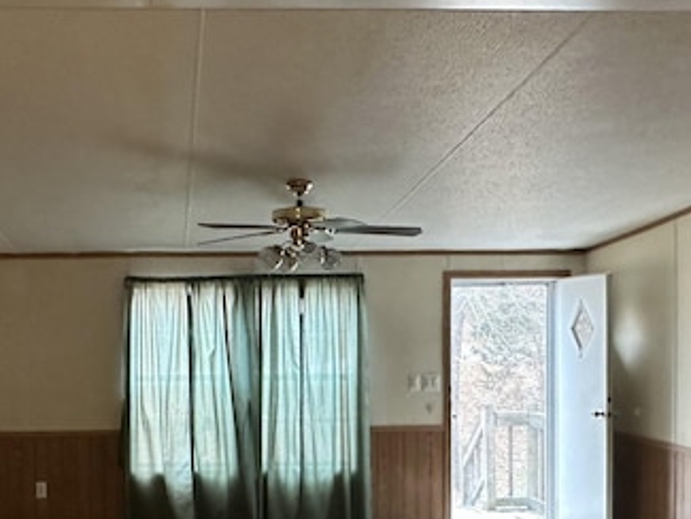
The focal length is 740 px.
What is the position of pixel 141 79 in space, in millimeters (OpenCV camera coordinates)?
(-730, -637, 2614)

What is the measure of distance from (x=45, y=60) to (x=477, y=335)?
5964 mm

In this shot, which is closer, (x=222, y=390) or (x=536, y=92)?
(x=536, y=92)

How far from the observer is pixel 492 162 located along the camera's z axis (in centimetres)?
385

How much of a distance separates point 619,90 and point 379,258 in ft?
10.0

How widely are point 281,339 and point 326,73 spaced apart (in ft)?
10.4

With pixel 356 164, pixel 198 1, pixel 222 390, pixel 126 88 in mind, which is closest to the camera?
pixel 198 1

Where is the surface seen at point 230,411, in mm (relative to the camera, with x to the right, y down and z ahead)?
(-866, 1144, 5431)

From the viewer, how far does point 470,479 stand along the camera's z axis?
7.35m

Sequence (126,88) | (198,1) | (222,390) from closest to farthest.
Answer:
1. (198,1)
2. (126,88)
3. (222,390)

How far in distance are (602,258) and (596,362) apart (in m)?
0.94

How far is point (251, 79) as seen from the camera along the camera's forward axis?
267cm

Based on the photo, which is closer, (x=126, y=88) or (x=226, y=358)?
(x=126, y=88)

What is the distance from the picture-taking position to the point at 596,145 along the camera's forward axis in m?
3.71

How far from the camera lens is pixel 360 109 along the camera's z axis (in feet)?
9.86

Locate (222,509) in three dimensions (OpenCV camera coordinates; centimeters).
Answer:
(-92, 188, 536)

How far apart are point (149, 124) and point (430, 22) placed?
47.7 inches

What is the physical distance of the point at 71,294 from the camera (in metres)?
5.46

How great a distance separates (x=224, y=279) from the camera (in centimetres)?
555

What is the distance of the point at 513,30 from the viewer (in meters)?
2.52

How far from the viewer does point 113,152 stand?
328cm

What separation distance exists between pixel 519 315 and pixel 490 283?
1.59 metres
